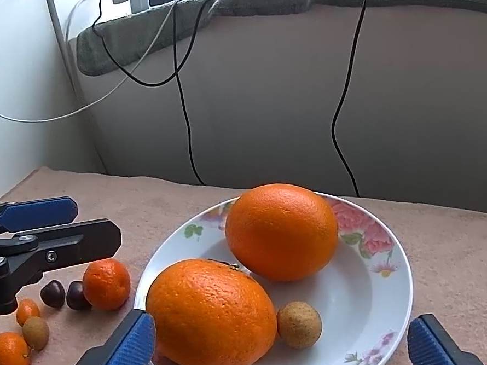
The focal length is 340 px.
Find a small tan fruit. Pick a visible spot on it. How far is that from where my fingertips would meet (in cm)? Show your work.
Where the fingertips would meet: at (281, 315), depth ≈ 12.9 cm
Small tan fruit: at (299, 325), depth ≈ 18.4 cm
Forward = object depth − fingertip depth = 18.4 − 12.9 = 5.5 cm
Right of the fingertips ≈ 1.1 cm
Down from the fingertips ≈ 2.2 cm
Total distance = √(forward² + right² + down²) = √(5.5² + 1.1² + 2.2²) = 6.0 cm
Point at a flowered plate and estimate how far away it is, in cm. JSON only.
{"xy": [360, 296], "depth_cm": 21.1}
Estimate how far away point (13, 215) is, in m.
0.17
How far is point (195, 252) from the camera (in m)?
0.25
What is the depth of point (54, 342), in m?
0.22
